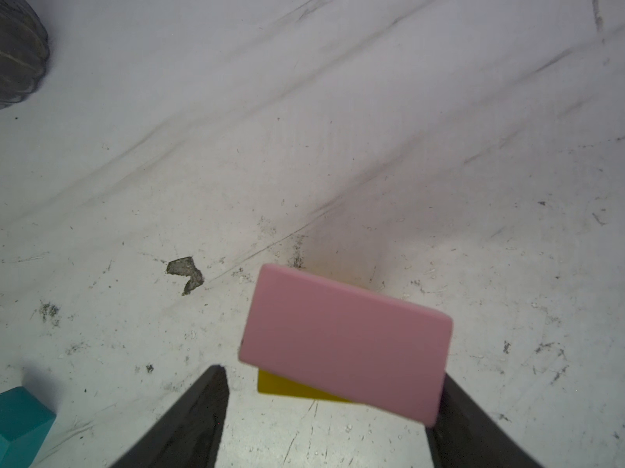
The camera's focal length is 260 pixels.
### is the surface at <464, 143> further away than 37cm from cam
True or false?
False

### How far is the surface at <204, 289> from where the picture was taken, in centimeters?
20.8cm.

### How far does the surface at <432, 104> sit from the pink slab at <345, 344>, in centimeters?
The distance is about 18.8cm.

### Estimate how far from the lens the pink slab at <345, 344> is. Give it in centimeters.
Roughly 7.8cm.

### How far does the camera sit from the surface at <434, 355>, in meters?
Depth: 0.075m.

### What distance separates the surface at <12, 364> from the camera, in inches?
The surface at <12, 364> sits about 8.8in away.

